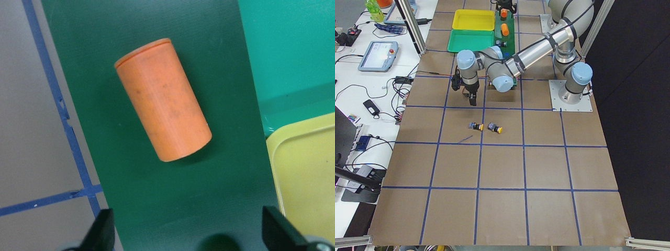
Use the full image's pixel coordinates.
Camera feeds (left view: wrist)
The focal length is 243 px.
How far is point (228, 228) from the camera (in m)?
0.225
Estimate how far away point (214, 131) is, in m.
0.209
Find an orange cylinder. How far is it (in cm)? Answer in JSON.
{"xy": [163, 100], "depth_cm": 16.8}
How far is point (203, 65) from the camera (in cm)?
20.0
